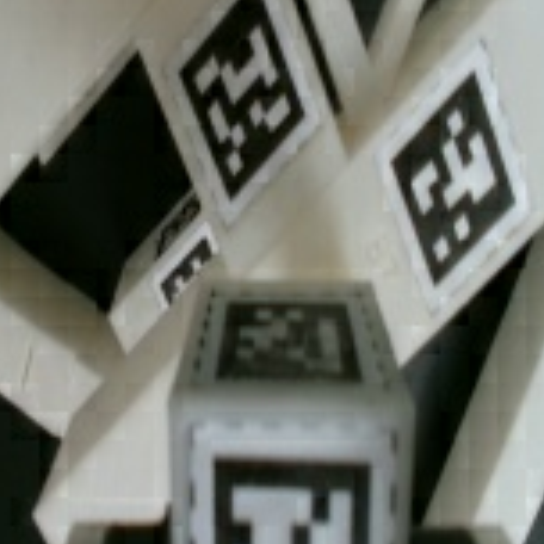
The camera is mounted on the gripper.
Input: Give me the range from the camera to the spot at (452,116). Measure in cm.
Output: It's 12.6 centimetres away.
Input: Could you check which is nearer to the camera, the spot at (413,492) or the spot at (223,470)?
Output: The spot at (223,470), I think.
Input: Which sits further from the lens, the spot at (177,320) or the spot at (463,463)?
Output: The more distant is the spot at (463,463).
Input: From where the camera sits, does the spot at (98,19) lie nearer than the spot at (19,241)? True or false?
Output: true
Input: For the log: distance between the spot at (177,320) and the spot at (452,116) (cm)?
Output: The distance is about 7.1 centimetres.
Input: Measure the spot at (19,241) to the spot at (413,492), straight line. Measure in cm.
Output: Approximately 17.8 centimetres.
